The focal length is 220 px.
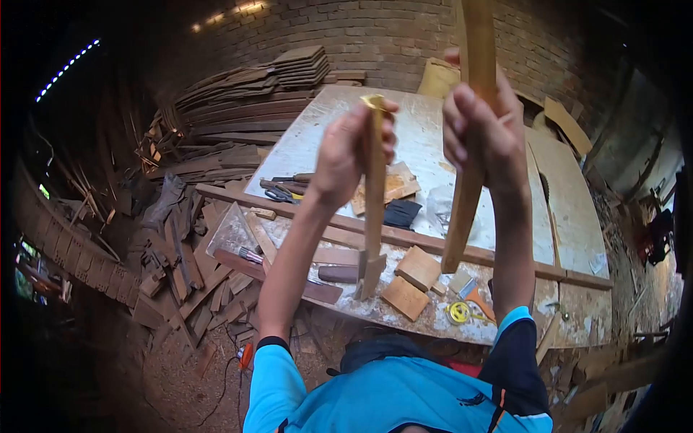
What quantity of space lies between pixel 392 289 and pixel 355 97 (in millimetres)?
1070

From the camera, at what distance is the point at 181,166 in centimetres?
227.5

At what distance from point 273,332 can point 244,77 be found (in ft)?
8.594

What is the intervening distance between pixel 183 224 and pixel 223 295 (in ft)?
2.514

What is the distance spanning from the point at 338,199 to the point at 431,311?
471mm

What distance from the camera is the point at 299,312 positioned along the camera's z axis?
1262 mm

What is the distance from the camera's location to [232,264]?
66.8 centimetres

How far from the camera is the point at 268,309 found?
0.265m

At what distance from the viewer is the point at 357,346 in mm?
425

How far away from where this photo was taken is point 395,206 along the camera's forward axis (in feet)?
2.155

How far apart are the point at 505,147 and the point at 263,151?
2116mm

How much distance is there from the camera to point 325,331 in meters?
1.245

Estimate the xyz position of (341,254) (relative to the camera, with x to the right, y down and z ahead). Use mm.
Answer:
(-29, 94, 670)

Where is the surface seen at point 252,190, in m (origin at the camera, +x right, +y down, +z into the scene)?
(-0.393, -0.133, 0.817)

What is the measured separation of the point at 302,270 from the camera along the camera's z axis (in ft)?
0.885

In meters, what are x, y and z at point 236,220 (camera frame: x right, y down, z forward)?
(-0.435, -0.011, 0.764)

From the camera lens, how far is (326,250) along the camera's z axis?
667 mm
